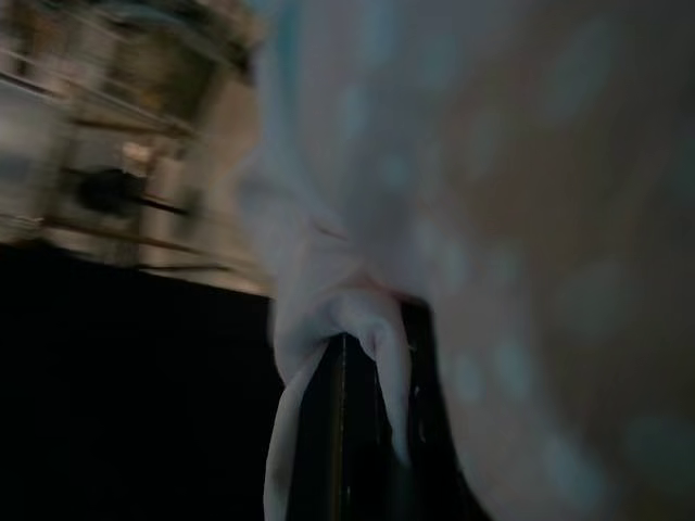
What is the distance between the camera and the point at 649,194? Roughly is fine.
0.08 metres.
What is the distance between the camera and the point at 658,166? Roughly is fine.
0.08 metres.
What is the distance between the camera and the point at 629,306? Roughly is fine.
0.08 metres.
What is the distance between the camera and the point at 523,361? Roughly is fine.
0.08 metres.
